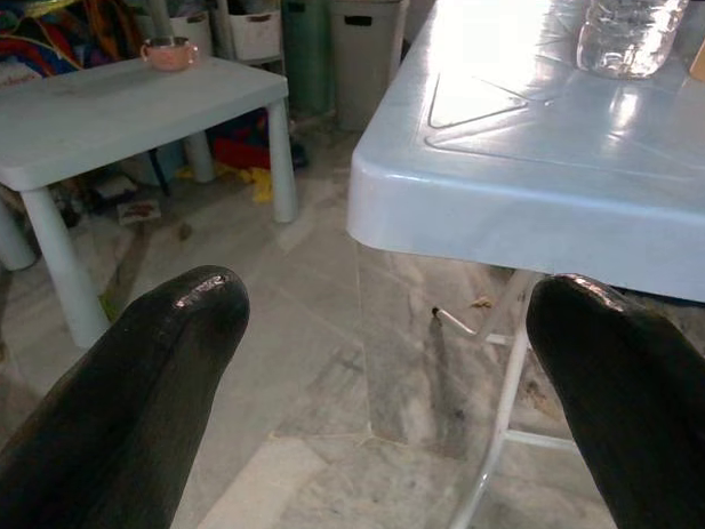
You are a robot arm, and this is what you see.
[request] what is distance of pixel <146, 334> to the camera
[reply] 0.068m
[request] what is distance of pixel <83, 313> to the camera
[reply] 1.000m
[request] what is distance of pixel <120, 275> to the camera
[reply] 1.244m
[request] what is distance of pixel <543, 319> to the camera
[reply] 0.096m
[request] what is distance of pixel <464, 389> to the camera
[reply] 0.980m
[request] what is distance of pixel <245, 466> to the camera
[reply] 0.856m
